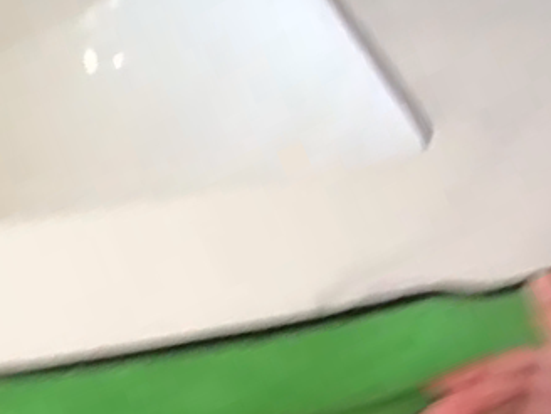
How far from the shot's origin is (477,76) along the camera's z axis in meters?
0.515

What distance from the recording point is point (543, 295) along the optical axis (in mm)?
400

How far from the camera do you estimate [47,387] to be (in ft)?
1.079

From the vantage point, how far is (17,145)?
0.629m

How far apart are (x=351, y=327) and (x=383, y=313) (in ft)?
0.048

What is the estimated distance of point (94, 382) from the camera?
1.092 ft

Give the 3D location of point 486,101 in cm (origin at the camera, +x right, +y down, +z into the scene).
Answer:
(9.7, -4.9, 50.4)

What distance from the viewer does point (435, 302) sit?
39.4 cm

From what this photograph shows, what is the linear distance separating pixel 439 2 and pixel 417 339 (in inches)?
8.85

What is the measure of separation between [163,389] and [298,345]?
0.180 feet

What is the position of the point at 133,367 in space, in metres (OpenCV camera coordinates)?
(-0.049, 0.056, 0.339)

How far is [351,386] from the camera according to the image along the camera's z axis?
37.1 centimetres

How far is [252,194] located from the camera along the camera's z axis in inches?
17.86

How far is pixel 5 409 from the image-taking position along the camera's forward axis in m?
0.322

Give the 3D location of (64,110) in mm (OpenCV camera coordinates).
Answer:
(-136, -63, 632)
